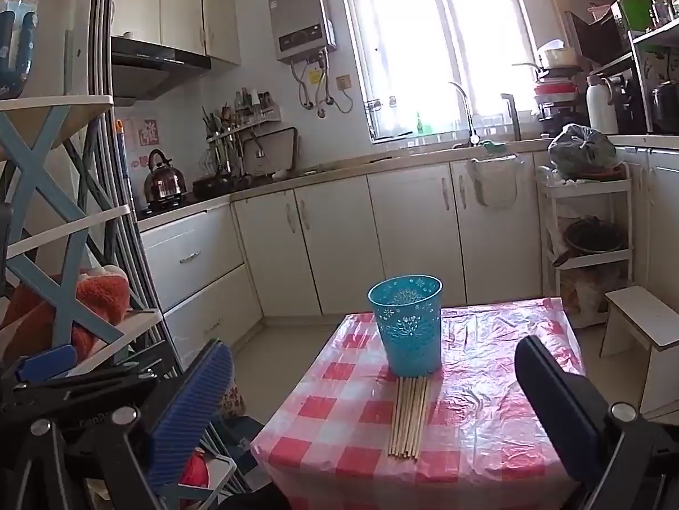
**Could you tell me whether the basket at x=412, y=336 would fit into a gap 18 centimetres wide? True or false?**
True.

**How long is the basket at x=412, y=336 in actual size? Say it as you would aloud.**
Twenty centimetres.

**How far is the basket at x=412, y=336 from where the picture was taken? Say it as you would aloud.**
Fifty-seven centimetres.

